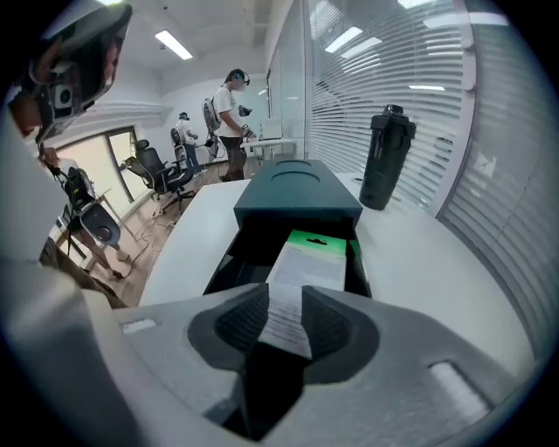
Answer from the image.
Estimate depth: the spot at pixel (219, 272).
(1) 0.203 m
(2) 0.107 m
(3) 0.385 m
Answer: 2
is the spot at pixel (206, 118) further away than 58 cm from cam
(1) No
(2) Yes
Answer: 2
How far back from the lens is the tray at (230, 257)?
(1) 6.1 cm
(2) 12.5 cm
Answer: 2
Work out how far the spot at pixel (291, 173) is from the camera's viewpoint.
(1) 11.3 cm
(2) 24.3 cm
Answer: 2
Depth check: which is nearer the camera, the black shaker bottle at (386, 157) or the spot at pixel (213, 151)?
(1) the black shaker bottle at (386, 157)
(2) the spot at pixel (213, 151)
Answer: 1
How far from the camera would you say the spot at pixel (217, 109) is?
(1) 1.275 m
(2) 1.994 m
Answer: 1
